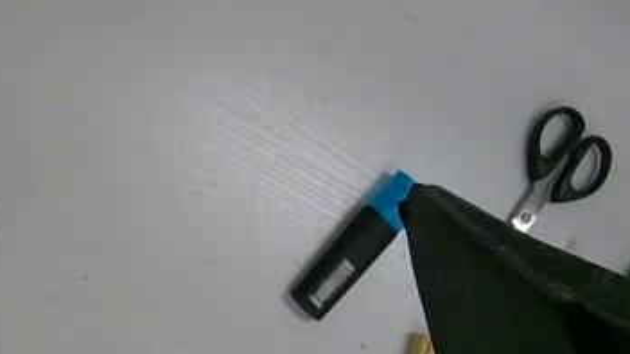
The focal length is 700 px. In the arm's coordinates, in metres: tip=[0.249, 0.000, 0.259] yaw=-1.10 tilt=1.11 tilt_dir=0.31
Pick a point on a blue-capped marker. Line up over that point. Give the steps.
Blue-capped marker: at (350, 246)
Spot straight below the gripper: (77, 237)
Gap right in the picture ~ 0.159 m
Gap up in the picture ~ -0.006 m
Picture right, in the arm's axes = (cos(yaw), sin(yaw)) = (cos(-1.10), sin(-1.10)) = (0.454, -0.891)
Picture up, in the arm's axes = (-sin(yaw), cos(yaw)) = (0.891, 0.454)
Move = gap right * picture right + gap up * picture up = 0.159 * (0.454, -0.891) + (-0.006) * (0.891, 0.454) = (0.067, -0.144) m
New position = tip + move = (0.249, 0.000) + (0.067, -0.144) = (0.316, -0.144) m
Distance to move = sqrt(0.067**2 + (-0.144)**2) = 0.159 m
Lined up already (within 0.02 m)? 0.159 >= 0.02, so no
